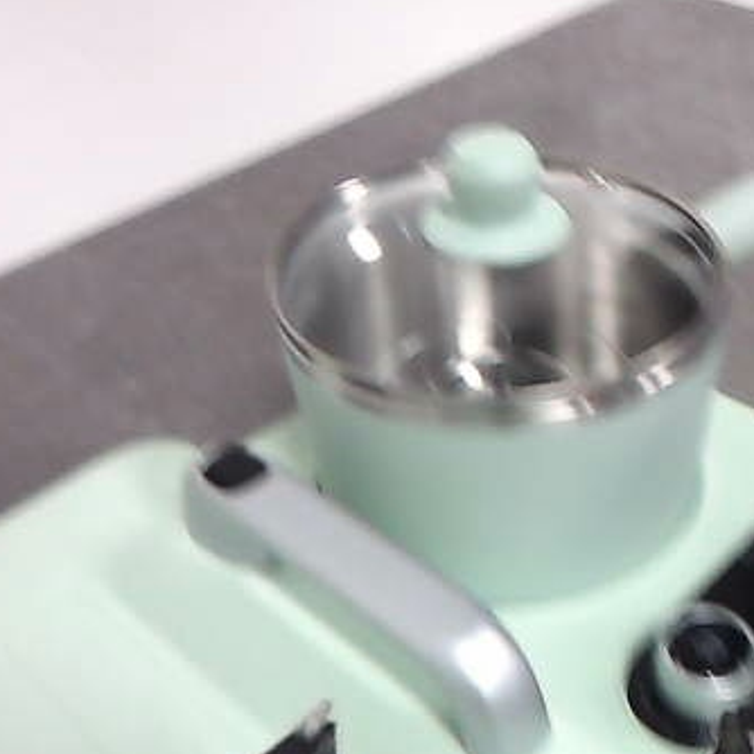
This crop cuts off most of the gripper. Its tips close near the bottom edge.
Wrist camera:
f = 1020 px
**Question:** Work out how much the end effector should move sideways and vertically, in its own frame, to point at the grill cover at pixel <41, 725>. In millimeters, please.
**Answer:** Left: 140 millimetres and down: 92 millimetres

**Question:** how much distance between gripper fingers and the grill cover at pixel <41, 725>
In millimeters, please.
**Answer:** Approx. 223 millimetres

